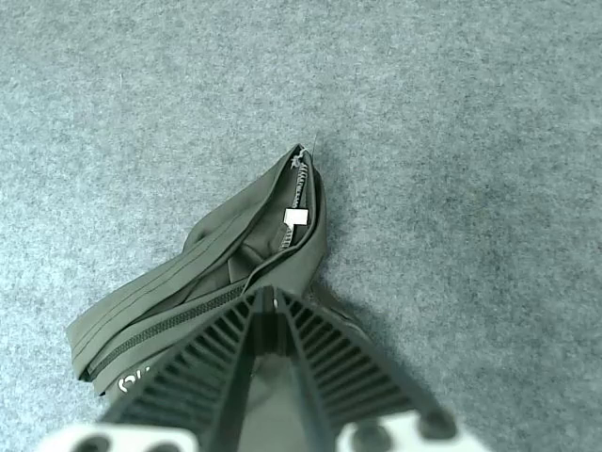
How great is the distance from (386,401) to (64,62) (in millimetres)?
437

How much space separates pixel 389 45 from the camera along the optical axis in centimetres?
35.6

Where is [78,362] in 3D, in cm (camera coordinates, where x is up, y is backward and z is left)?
(-10.1, -31.9, 16.6)

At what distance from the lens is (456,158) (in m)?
0.326

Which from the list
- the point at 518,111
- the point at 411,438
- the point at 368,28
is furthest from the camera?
the point at 368,28

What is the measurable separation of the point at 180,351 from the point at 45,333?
308 millimetres

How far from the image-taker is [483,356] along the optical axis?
11.57 inches

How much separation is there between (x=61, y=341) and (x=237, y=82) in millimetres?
258

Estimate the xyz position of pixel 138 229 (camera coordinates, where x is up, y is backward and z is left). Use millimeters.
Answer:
(-2, -353, 133)

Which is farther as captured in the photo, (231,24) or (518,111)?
(231,24)

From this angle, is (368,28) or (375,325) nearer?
(375,325)

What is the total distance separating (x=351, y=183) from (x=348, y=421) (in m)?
0.266

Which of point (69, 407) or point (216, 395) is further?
point (69, 407)

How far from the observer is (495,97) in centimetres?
33.2

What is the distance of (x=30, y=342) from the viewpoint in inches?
13.61

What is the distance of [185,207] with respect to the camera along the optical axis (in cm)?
35.1

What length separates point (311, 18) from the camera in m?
0.371

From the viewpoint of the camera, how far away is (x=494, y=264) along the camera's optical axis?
1.003 ft

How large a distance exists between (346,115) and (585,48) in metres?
0.192

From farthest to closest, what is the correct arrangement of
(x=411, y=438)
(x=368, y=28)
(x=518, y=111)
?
(x=368, y=28)
(x=518, y=111)
(x=411, y=438)

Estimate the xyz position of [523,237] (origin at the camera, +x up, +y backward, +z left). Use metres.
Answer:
(-0.008, -0.307, -0.161)

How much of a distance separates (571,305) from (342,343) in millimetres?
259

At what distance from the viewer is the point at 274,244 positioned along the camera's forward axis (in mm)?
304
